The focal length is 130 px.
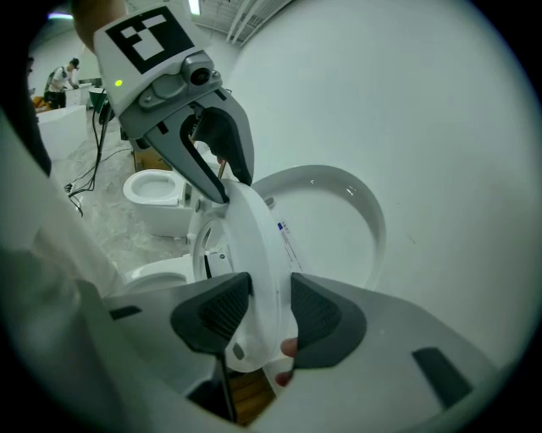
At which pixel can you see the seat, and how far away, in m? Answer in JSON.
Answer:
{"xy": [255, 246], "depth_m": 0.110}

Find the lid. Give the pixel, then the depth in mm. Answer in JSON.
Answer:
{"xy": [339, 216], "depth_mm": 225}

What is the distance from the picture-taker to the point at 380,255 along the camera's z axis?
0.155 meters

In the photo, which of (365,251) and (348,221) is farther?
(348,221)

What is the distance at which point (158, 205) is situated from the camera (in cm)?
61.2

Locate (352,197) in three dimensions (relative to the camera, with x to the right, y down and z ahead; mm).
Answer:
(156, -26, 212)

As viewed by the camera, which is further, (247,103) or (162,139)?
(247,103)

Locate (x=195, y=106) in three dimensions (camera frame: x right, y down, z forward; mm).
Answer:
(-72, -104, 94)

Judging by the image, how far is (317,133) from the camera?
32.1 centimetres

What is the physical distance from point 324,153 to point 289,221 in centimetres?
20.1

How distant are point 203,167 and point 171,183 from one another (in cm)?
96.5

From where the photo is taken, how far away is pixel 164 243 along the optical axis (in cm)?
80.1

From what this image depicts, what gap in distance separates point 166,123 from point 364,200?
0.284m

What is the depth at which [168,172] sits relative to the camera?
0.797 metres

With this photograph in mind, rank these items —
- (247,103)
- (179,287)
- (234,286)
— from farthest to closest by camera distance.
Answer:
1. (247,103)
2. (234,286)
3. (179,287)

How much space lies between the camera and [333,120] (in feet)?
0.904

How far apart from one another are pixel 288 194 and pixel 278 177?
0.049 metres

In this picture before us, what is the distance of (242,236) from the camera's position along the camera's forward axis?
0.390 ft

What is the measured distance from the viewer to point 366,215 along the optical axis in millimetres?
191
